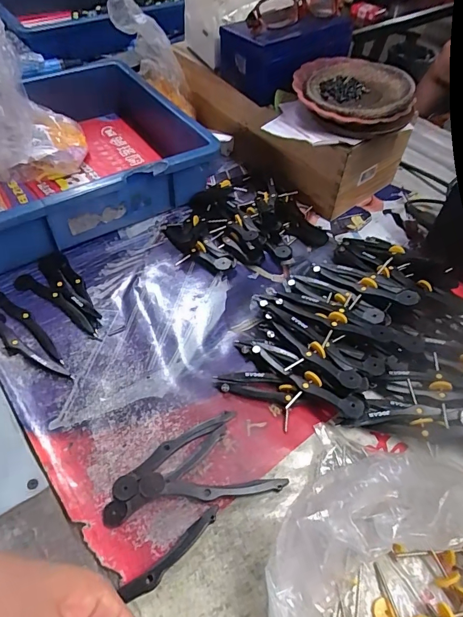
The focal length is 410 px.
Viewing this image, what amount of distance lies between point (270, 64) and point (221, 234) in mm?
192

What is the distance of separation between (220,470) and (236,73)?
0.45 metres

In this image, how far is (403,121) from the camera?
44.2 centimetres

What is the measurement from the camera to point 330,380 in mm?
354

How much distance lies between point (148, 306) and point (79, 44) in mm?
527

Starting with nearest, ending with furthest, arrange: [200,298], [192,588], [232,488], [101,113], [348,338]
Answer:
1. [192,588]
2. [232,488]
3. [348,338]
4. [200,298]
5. [101,113]

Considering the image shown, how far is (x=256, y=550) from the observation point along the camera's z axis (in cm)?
29.7

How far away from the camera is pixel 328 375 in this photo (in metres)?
0.35

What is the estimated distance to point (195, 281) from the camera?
453 millimetres

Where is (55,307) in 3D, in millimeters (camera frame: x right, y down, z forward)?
(-179, -1, 418)

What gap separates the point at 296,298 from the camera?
0.40 meters

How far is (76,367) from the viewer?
14.97 inches

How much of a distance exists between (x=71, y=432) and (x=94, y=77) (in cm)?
50.3

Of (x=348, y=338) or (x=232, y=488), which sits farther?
(x=348, y=338)

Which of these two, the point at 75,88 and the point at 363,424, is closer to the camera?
the point at 363,424

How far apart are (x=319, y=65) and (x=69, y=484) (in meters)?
0.50

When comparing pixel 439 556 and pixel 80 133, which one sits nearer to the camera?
pixel 439 556

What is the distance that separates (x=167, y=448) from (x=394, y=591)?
7.51 inches

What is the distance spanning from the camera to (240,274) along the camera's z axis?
459 mm

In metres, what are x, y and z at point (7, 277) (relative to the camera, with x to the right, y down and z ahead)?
(-0.241, -0.033, 0.442)

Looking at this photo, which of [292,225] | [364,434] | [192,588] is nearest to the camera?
[192,588]

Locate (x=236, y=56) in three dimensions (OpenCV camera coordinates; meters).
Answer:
(0.006, -0.289, 0.472)

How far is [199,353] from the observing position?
0.40 meters
